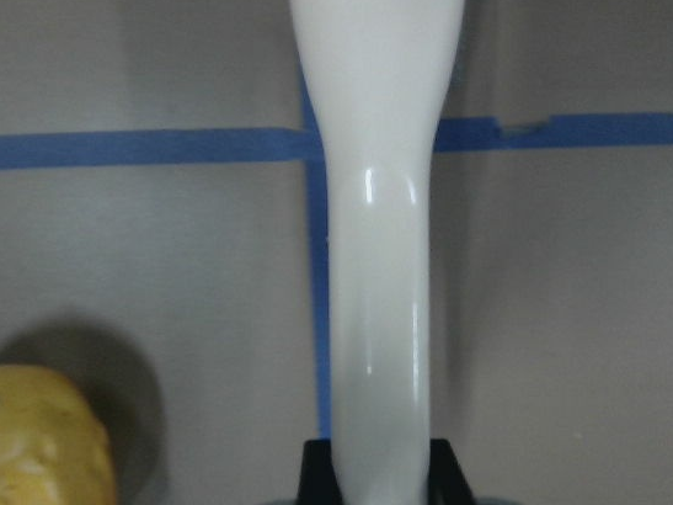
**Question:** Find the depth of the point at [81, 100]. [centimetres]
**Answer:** 16.6cm

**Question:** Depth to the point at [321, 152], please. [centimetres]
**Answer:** 17.4cm

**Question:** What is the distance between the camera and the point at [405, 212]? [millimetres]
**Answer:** 137mm

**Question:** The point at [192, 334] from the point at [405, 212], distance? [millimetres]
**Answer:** 92mm

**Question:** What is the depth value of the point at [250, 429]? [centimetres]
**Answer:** 20.3cm

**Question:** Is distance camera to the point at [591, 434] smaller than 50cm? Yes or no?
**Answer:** Yes

